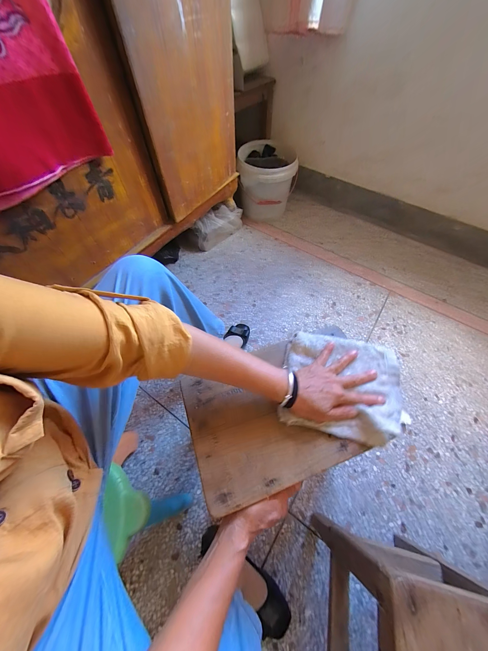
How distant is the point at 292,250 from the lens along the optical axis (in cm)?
107.5

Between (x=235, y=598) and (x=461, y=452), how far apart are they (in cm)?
68.4

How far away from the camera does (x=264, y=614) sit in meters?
0.449

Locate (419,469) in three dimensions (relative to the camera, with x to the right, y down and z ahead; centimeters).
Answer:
(47.6, 39.2, 61.7)

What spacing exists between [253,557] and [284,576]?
0.080 metres

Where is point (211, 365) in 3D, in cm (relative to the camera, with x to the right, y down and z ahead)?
(-4.2, 5.1, 29.4)

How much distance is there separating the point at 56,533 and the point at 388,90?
4.715ft

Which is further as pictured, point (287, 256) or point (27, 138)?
point (287, 256)

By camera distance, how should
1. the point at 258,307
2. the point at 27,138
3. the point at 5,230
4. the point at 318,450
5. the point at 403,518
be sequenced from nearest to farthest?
1. the point at 318,450
2. the point at 27,138
3. the point at 5,230
4. the point at 403,518
5. the point at 258,307

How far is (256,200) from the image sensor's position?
1079 millimetres

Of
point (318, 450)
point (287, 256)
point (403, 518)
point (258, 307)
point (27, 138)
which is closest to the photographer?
point (318, 450)

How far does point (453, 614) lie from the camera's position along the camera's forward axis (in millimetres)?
257

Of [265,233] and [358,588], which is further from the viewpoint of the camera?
[265,233]

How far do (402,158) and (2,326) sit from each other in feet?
4.591

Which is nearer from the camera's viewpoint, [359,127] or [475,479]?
[475,479]

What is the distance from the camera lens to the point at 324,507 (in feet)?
1.880

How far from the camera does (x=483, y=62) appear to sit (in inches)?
28.88

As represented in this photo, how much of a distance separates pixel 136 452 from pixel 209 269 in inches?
27.95

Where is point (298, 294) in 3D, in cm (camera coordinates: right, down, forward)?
(22.4, -12.5, 92.8)

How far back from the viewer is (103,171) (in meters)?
0.538

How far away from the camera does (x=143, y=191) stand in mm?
647

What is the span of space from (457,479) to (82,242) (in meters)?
1.160

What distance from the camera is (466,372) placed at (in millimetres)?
766
